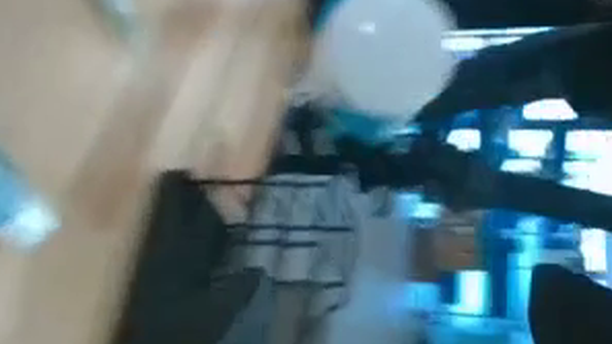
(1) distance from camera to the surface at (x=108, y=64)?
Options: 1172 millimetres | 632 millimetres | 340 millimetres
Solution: 340 millimetres
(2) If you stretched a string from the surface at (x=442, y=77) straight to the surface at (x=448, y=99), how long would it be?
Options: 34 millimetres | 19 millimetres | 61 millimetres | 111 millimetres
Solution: 61 millimetres
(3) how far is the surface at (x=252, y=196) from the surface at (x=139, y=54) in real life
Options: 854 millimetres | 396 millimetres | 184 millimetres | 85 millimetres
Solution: 184 millimetres
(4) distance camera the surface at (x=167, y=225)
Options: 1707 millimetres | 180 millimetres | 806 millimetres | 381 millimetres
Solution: 381 millimetres
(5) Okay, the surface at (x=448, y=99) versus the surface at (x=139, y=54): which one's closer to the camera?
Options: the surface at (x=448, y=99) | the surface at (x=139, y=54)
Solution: the surface at (x=448, y=99)
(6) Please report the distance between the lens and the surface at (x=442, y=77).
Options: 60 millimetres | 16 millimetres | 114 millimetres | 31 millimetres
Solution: 114 millimetres
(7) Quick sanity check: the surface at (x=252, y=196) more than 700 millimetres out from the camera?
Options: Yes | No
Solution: No
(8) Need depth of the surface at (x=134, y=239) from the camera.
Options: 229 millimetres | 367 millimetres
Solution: 367 millimetres
